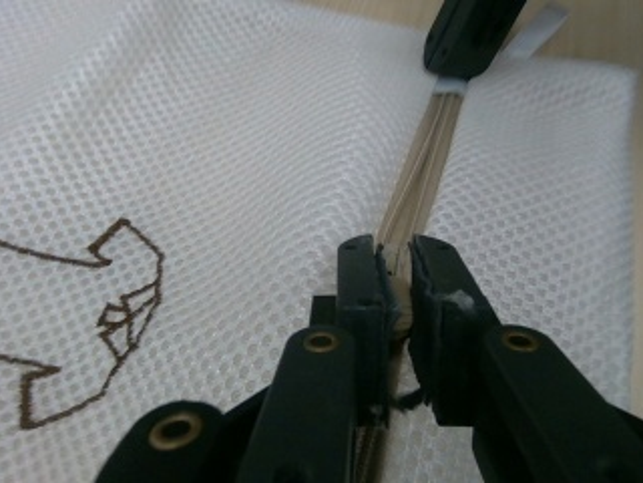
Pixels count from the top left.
The estimated depth of point (569, 59) from the camera is 197 millimeters.
In camera coordinates, point (79, 262) has a depth of 144 millimeters.
The z-distance from the camera to point (254, 327) is 135 millimeters.
Taking depth into account, point (79, 262) and point (501, 284) are 136 millimeters apart.
From the lens, point (501, 284) is about 140 millimeters away.
As for point (254, 274) and point (392, 258), the farther away is point (254, 274).
Taking depth into account, point (392, 258) and point (254, 327) are 48 millimeters apart.
distance from point (254, 274) to point (569, 59) is roughly 178 millimeters
